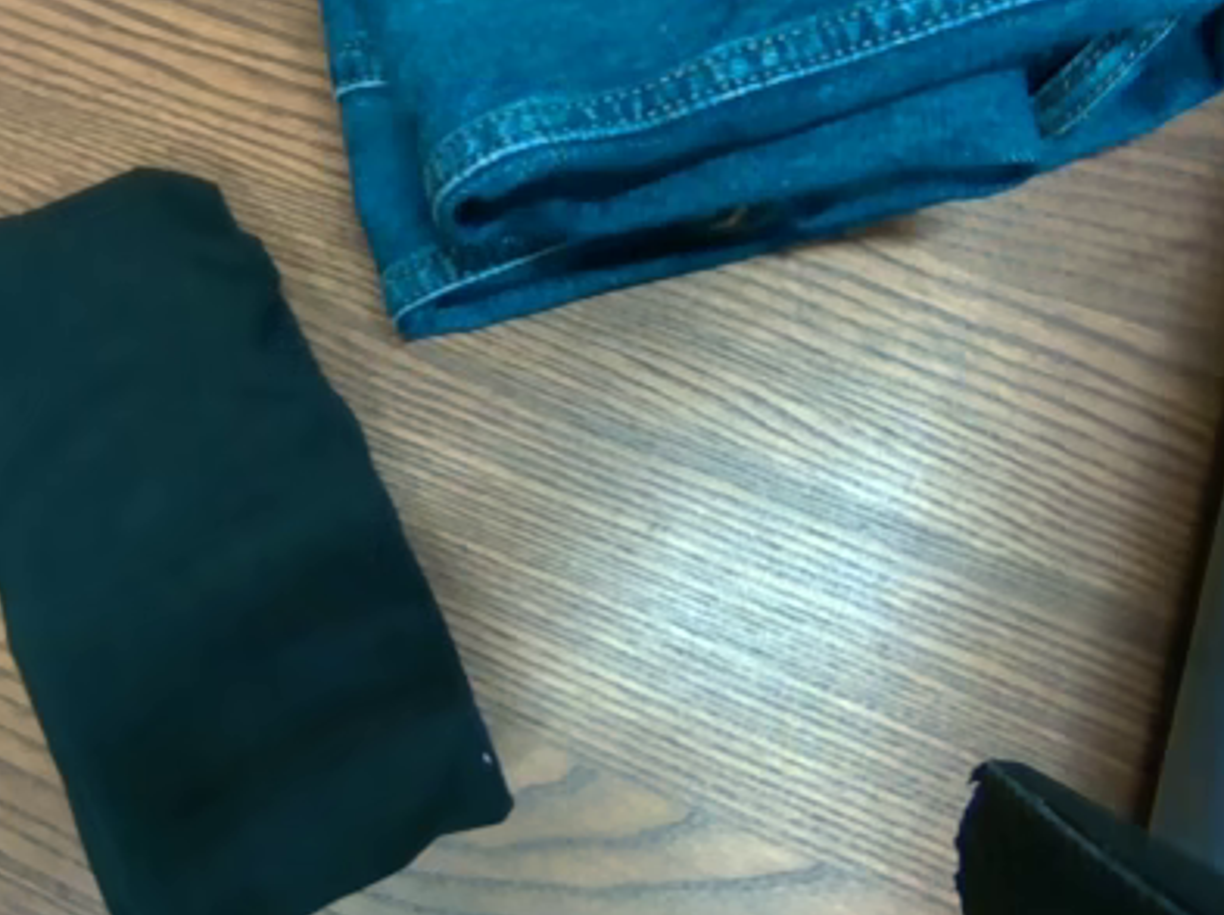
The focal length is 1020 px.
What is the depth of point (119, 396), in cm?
25.2
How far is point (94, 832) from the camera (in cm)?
23.7
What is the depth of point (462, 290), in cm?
26.2
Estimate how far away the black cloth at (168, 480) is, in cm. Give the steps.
True size ≈ 18.5 cm
Endpoints: (64, 201), (327, 900)
Apparent size = √((327 − 64)² + (900 − 201)²) = 747 px
Distance = focal length × true size / apparent size = 1020 × 18.5 / 747 = 25.3 cm
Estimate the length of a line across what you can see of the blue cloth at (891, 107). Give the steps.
True size ≈ 22.3 cm
Endpoints: (341, 107), (1188, 107)
Apparent size = 1188 − 341 = 847 px
